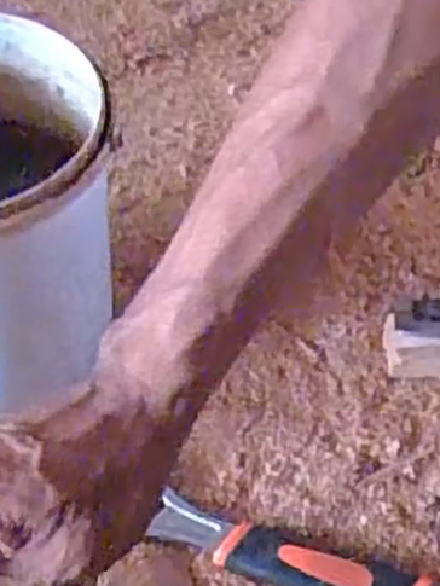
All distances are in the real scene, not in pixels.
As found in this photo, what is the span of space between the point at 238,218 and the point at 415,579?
0.891 ft

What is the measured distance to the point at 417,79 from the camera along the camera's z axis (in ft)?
1.144

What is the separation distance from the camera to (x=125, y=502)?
0.320 meters

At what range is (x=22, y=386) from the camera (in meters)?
0.523

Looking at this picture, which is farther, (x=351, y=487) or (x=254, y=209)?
(x=351, y=487)

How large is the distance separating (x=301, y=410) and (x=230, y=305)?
271mm

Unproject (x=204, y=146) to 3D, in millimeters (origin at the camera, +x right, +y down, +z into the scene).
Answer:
(-13, -117, 785)

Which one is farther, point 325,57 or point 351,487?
point 351,487

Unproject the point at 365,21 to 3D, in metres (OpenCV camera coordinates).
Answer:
(0.052, -0.096, 0.353)

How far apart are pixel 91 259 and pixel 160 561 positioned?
0.573 ft

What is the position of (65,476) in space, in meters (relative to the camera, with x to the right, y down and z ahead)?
(-0.053, 0.063, 0.310)

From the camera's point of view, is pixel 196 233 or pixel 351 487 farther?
pixel 351 487

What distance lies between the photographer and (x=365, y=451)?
1.869 feet

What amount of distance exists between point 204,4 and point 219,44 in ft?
0.242

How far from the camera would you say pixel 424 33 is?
353mm

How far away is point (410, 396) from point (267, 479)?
0.392 feet

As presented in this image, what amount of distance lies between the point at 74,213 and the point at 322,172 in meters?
0.175

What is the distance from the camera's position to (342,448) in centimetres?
57.1

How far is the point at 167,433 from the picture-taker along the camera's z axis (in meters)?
0.332

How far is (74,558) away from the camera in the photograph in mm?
306

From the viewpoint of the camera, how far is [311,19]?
35.4 centimetres
